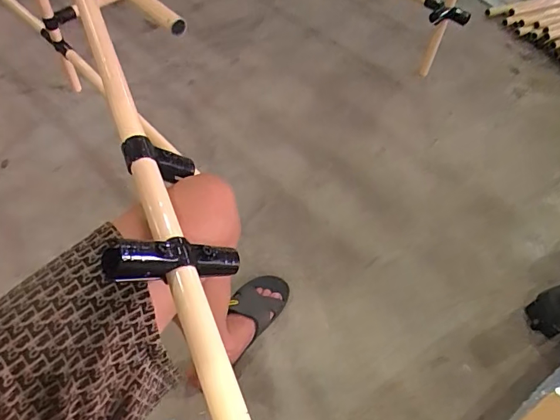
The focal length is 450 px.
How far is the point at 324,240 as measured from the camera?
42.29 inches

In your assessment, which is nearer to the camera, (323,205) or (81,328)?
(81,328)

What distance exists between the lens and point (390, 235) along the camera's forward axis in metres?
1.090

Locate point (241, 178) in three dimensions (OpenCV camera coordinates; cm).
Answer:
(-9.7, -8.0, 113.6)

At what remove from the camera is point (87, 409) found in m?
0.410

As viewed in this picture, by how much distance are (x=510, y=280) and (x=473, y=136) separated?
1.558 feet

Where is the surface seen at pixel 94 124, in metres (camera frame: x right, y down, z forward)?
(-0.496, -0.228, 1.209)

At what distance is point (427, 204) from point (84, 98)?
0.980 m

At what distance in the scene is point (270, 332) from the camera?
2.994 feet

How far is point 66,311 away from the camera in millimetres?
397

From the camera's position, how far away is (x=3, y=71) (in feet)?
4.312

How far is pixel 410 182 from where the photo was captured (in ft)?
3.928

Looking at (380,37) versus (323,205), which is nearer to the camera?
(323,205)

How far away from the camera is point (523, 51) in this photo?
153.9 cm

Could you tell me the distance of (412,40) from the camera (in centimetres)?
154.3

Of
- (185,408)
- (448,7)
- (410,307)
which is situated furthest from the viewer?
(448,7)

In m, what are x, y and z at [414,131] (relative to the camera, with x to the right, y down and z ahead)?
(0.388, -0.226, 1.304)

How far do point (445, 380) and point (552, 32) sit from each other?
1.255 meters

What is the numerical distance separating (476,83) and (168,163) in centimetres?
128.8

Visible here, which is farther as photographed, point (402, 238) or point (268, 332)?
point (402, 238)

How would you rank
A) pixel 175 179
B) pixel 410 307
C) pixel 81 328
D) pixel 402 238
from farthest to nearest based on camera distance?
pixel 402 238, pixel 410 307, pixel 175 179, pixel 81 328

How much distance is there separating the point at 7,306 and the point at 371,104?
1170 mm

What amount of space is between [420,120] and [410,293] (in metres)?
0.574
